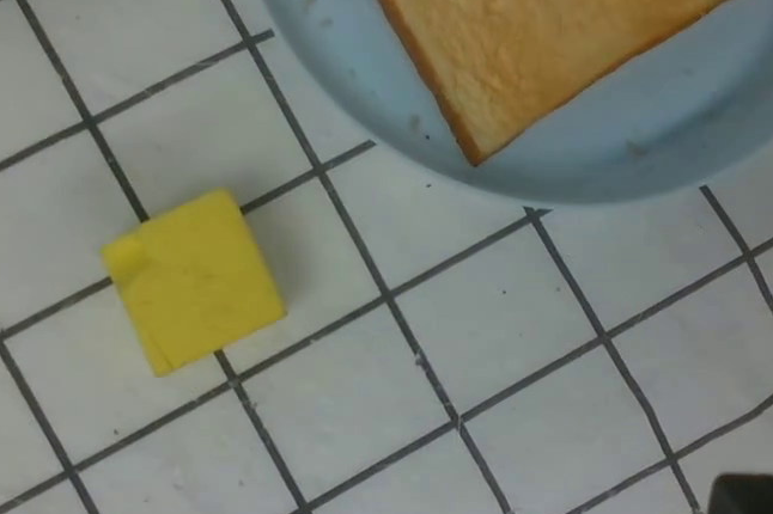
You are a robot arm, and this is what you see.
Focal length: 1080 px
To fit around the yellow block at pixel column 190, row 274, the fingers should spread 3.5 cm.
